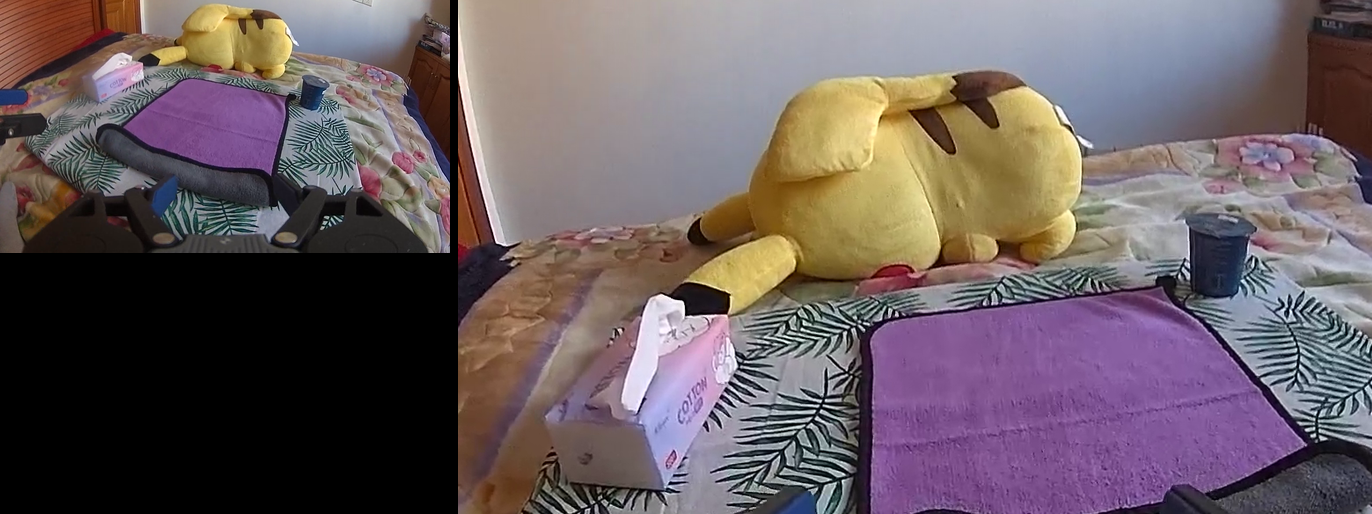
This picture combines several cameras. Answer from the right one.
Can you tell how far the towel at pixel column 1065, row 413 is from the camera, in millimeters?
It's 438 millimeters away.
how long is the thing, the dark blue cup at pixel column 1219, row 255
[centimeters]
Roughly 8.2 centimeters.
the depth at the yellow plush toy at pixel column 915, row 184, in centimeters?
I'd say 70.1 centimeters.
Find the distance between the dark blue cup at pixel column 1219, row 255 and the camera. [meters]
It's about 0.576 meters away.
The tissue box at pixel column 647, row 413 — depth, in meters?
The tissue box at pixel column 647, row 413 sits about 0.368 meters away.
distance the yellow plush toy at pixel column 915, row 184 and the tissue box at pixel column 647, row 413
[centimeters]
~41.9 centimeters
